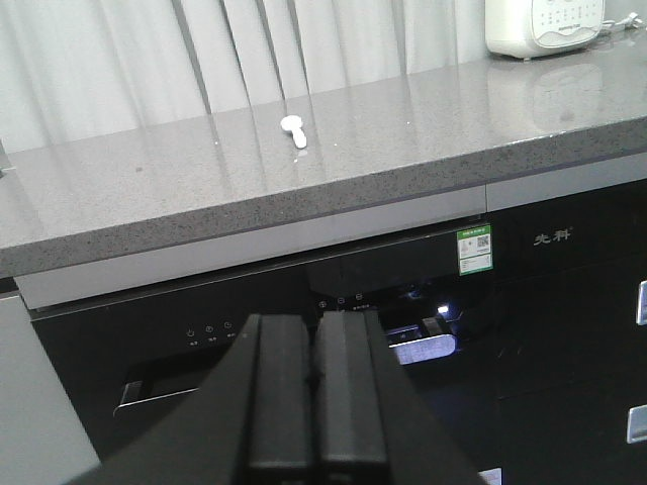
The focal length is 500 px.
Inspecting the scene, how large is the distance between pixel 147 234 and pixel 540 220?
50.6cm

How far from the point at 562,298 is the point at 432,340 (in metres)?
0.21

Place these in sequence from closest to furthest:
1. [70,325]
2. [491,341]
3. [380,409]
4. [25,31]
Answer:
1. [380,409]
2. [70,325]
3. [491,341]
4. [25,31]

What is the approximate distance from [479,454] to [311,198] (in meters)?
0.52

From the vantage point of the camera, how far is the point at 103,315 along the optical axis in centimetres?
63.9

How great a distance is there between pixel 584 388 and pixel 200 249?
2.055ft

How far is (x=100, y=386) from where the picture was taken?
0.68 metres

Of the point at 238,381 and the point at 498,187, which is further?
the point at 498,187

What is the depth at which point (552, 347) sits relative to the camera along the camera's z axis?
748 mm

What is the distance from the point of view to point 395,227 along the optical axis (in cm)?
64.8

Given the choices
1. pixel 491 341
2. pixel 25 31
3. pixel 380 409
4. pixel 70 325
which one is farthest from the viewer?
pixel 25 31

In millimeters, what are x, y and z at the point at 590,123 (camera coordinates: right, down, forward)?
(341, -121, 619)

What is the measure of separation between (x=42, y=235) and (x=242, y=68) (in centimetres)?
68.8

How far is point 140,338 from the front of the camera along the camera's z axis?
0.66m

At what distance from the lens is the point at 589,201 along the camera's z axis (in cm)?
66.2

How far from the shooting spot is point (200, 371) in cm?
68.7

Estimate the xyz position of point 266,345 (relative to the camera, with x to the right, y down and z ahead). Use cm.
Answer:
(-1.0, 2.5, 10.3)

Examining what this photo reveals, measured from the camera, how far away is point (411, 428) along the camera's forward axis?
79 mm

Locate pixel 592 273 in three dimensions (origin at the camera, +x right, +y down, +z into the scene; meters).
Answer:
(0.391, 0.072, 0.705)

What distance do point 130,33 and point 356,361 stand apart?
1.21 meters

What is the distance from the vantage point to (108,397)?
2.249ft

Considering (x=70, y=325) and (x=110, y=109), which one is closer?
(x=70, y=325)
